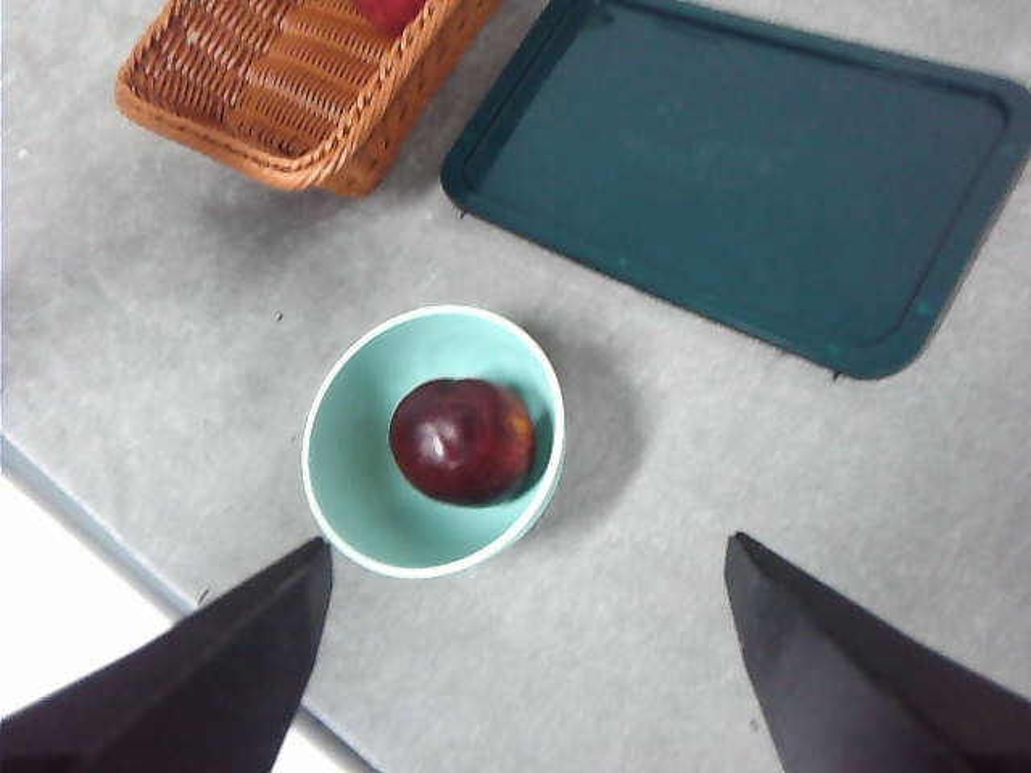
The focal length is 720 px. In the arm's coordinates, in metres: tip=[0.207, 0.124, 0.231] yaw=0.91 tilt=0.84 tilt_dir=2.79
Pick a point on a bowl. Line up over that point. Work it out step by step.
Bowl: pixel (347, 467)
Where the gripper would land: (689, 650)
Offset right in the image ≈ -0.147 m
Offset up in the image ≈ 0.080 m
Image right, in the arm's axes = (cos(yaw), sin(yaw)) = (cos(0.91), sin(0.91)) = (0.614, 0.790)
Image up, in the arm's axes = (-sin(yaw), cos(yaw)) = (-0.790, 0.614)
Move = offset right × image right + offset up × image up = -0.147 × (0.614, 0.790) + 0.080 × (-0.790, 0.614) = (-0.153, -0.067) m
Goal = tip + move = (0.207, 0.124) + (-0.153, -0.067) = (0.054, 0.057) m
Distance to move = √((-0.153)² + (-0.067)²) = 0.167 m
Lined up before moving (within 0.02 m)? 0.167 ≥ 0.02, so no
